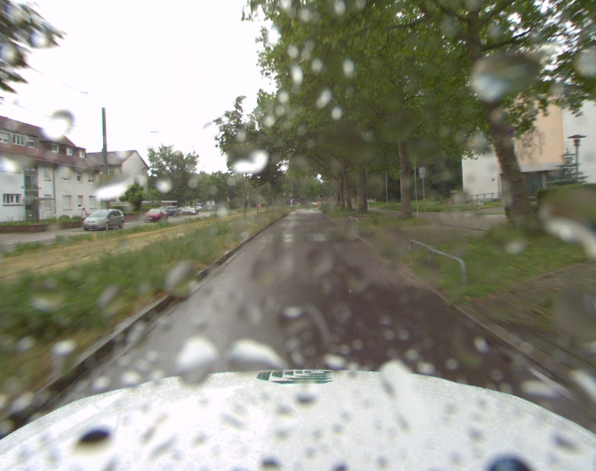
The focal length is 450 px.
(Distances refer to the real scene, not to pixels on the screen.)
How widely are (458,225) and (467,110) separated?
16.9ft

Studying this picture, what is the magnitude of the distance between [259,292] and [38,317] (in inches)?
144

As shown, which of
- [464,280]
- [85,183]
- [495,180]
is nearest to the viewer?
[464,280]

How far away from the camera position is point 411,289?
7890 mm

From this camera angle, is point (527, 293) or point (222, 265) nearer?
point (527, 293)

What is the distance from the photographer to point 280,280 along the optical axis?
892 centimetres

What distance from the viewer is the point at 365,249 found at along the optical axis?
45.2 ft

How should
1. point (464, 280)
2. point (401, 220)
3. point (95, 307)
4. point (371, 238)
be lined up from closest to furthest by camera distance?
1. point (95, 307)
2. point (464, 280)
3. point (371, 238)
4. point (401, 220)

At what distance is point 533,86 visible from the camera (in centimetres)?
1458

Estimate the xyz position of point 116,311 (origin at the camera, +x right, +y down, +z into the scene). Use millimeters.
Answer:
(-2353, 947, 5885)

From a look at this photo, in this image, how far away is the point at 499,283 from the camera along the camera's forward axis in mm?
7745

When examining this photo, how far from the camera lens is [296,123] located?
31233 millimetres

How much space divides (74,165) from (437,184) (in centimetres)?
5496

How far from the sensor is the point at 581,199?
15501mm

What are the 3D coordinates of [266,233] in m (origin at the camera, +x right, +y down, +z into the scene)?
(-1.53, -0.16, 21.48)

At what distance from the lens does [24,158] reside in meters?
38.5

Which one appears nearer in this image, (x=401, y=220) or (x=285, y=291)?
(x=285, y=291)

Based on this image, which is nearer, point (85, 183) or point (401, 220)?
point (401, 220)

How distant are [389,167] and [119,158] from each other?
48.8 m

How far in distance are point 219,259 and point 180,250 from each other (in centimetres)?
105

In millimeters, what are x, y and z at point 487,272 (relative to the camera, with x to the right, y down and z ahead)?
(3427, 647, 8423)

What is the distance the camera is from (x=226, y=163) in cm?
2515

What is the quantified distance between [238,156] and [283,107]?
14947 mm
